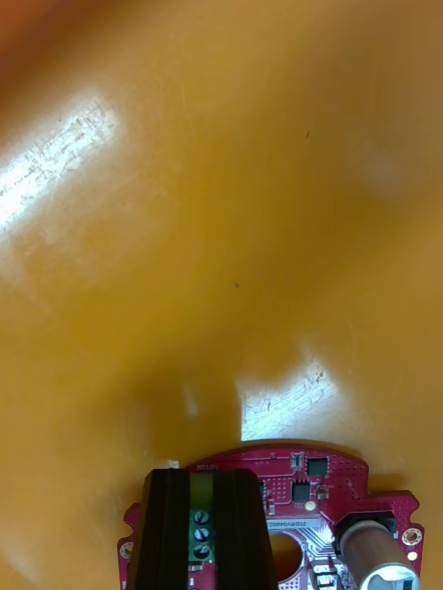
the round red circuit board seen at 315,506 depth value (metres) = 0.114
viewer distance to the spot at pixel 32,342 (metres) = 0.092
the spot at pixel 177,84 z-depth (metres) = 0.076
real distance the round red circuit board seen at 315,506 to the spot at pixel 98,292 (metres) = 0.087
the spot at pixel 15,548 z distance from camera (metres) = 0.114
